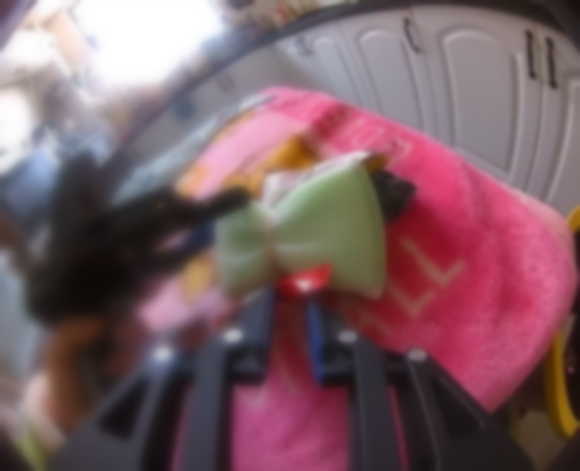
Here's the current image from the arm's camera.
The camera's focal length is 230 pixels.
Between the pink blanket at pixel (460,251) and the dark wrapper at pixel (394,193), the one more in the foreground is the pink blanket.
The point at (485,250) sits 11 centimeters from the camera.
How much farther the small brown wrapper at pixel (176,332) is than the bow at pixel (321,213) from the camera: 4 centimeters.
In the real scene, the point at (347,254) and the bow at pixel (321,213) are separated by 3 centimeters, point to point.
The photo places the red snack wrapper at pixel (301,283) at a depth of 11 centimeters.
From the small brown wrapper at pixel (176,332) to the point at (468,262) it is 23 centimeters.
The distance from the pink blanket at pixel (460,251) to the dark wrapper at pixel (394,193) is 7 centimeters.
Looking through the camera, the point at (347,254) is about 13 centimeters away.
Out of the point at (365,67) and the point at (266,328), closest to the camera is the point at (266,328).
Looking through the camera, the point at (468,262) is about 11 centimeters away.
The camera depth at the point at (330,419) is 10 centimeters.
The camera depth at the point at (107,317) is 10 centimeters.
